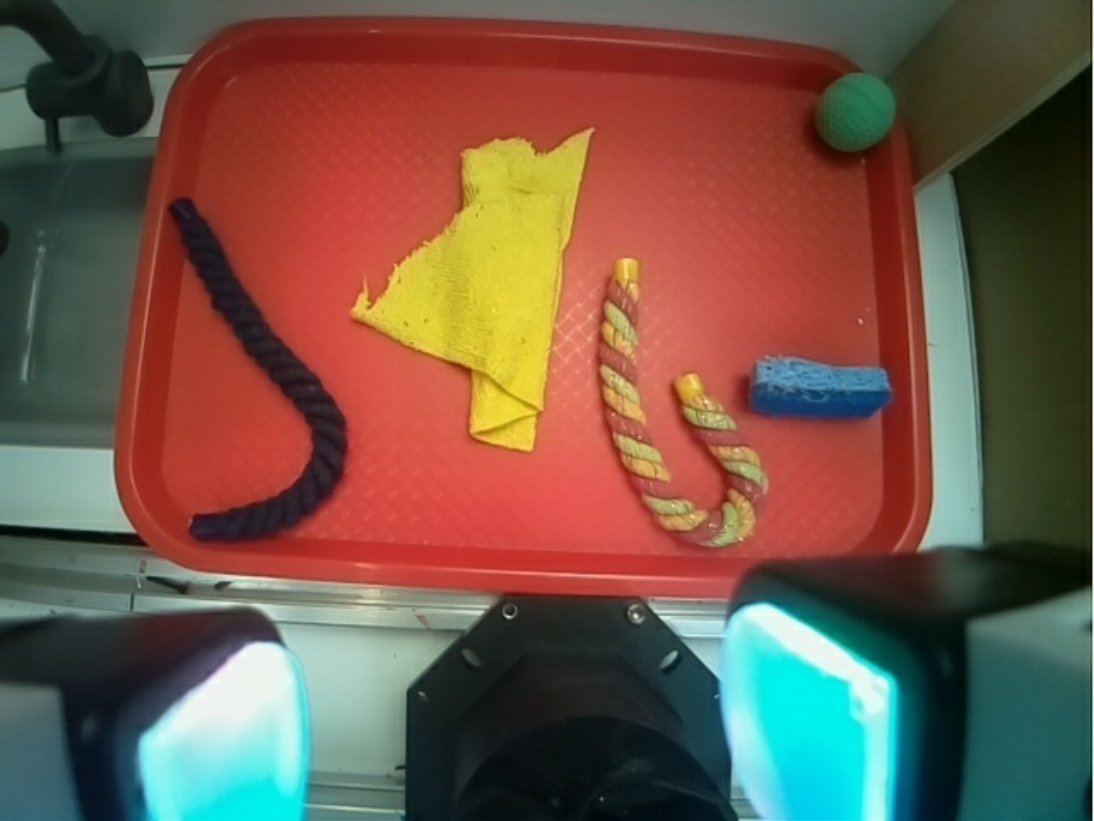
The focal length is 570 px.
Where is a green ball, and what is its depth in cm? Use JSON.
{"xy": [857, 110], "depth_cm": 30.0}
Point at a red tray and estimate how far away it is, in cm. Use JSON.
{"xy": [317, 135], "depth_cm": 31.7}
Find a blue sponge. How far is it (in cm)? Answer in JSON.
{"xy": [792, 385], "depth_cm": 28.5}
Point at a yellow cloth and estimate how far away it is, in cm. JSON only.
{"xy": [472, 300], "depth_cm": 29.5}
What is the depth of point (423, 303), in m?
0.303
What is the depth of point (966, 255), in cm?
32.5
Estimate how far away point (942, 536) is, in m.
0.307
